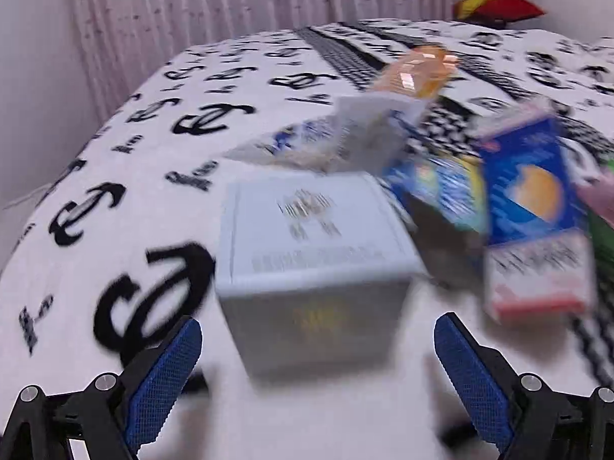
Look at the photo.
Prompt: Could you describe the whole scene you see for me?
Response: A pale box sits between my two gripper fingers on a white cloth printed with black anchors and lettering. Behind it and to the right are several packets and a blue, white and red box, all somewhat blurred. A pale wall or curtain is visible at the back left.

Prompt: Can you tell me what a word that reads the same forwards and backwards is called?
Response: A palindrome.

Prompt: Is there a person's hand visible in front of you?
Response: No, there isn't.

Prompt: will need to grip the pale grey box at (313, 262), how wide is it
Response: 63 mm

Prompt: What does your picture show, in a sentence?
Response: It shows a pale box between two gripper fingers, with assorted colourful packages nearby on a black-and-white patterned cloth.

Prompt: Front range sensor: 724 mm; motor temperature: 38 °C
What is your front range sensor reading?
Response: 724 mm

